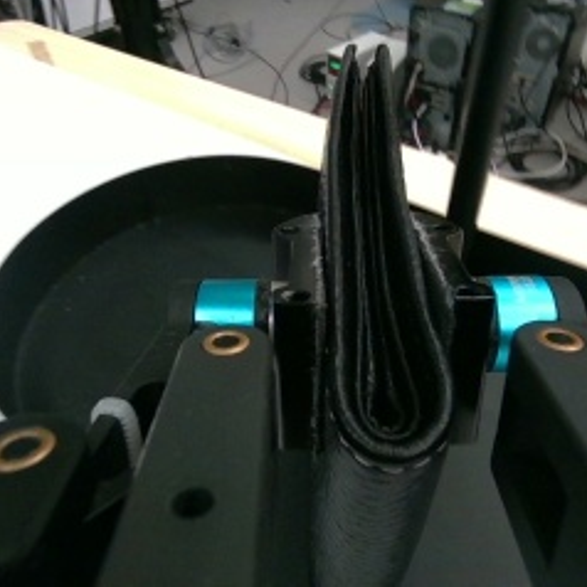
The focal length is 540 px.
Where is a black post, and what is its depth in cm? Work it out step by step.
Pixel: (496, 48)
Endpoints: (460, 114), (499, 123)
Apparent size = √((499 - 460)² + (123 - 114)²) = 40 px
Physical size ≈ 1.2 cm
Depth = focal length × physical size / apparent size = 540 × 1.2 / 40 = 16.2 cm
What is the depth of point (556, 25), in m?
1.280
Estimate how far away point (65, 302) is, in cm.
22.1
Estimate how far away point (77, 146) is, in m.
0.309
